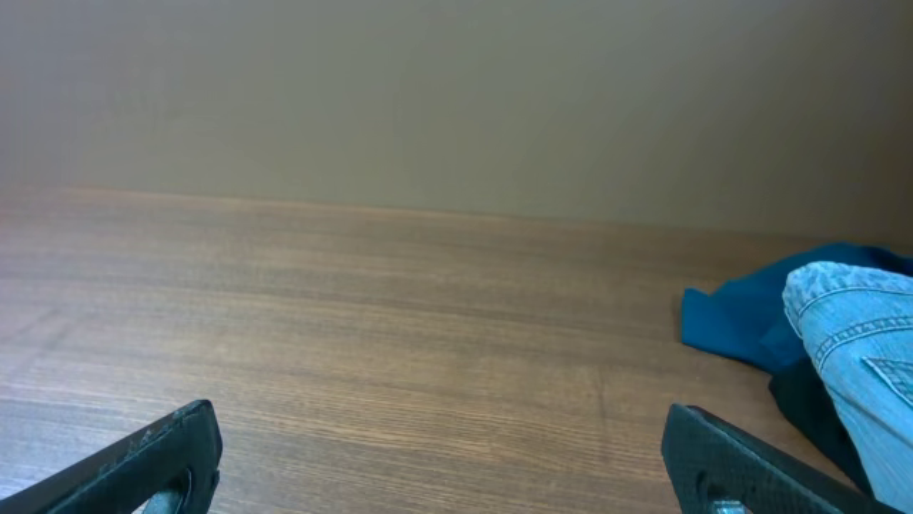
would moving the gripper left put more distance between it and the royal-blue garment at (736, 327)? Yes.
If the gripper's fingertips can go 30 centimeters, is the denim at (848, 301) close enough to reach in a straight line? No.
